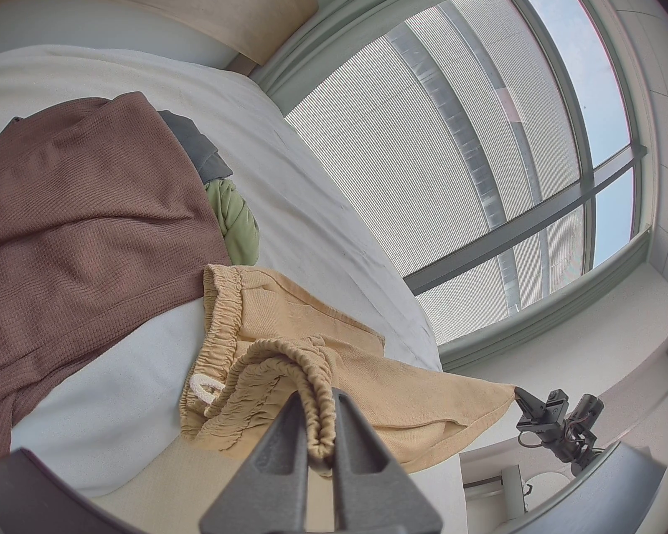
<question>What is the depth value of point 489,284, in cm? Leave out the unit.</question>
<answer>144.1</answer>
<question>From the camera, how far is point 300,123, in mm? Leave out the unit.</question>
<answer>1009</answer>
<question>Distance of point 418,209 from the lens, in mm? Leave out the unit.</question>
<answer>1274</answer>
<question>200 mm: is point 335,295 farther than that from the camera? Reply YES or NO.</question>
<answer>YES</answer>
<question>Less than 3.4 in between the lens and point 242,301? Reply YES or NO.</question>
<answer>NO</answer>
